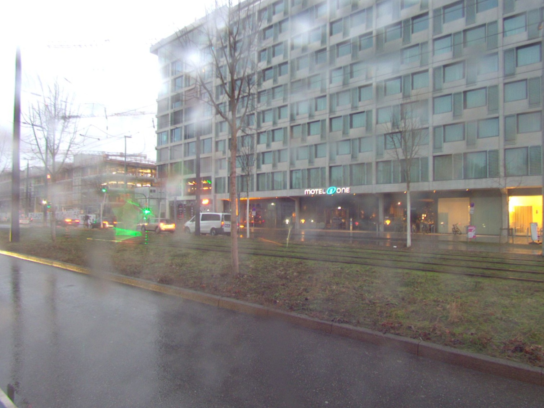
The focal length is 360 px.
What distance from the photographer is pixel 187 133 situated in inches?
2504

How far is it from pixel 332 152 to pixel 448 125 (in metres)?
12.5

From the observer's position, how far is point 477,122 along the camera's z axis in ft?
110

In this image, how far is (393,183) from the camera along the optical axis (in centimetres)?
3772

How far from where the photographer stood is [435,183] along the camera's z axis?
3509 cm

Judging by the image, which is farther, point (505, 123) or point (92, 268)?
point (505, 123)

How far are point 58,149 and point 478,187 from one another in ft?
108

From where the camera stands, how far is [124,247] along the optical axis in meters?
15.2

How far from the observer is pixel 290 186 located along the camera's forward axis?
46.4 meters

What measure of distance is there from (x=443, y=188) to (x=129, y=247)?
97.6 feet

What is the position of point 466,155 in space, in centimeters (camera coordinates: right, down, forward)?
(1791, -439, 3386)

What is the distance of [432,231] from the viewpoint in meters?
38.0

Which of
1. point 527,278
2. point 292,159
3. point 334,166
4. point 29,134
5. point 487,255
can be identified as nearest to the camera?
point 527,278

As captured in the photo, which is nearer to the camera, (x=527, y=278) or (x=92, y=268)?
(x=527, y=278)

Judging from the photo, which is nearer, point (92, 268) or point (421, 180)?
point (92, 268)

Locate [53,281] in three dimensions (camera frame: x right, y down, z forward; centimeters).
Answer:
(-853, 294, 1374)

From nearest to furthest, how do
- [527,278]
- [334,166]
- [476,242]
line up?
[527,278] → [476,242] → [334,166]

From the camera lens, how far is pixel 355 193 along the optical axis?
132 ft

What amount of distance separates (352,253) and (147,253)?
23.9ft

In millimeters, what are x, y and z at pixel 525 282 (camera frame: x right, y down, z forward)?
(4927, 1482, 7142)

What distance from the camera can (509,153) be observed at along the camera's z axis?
26.4m

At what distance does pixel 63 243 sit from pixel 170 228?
51.8ft

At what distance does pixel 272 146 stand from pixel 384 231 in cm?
1806
